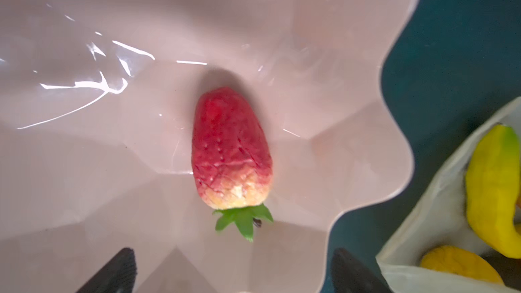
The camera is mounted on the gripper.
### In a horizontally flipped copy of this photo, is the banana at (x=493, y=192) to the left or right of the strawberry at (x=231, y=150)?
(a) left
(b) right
a

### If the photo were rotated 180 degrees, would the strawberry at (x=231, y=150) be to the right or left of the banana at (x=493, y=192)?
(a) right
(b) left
a

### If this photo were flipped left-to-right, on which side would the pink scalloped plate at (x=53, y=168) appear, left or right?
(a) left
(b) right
b

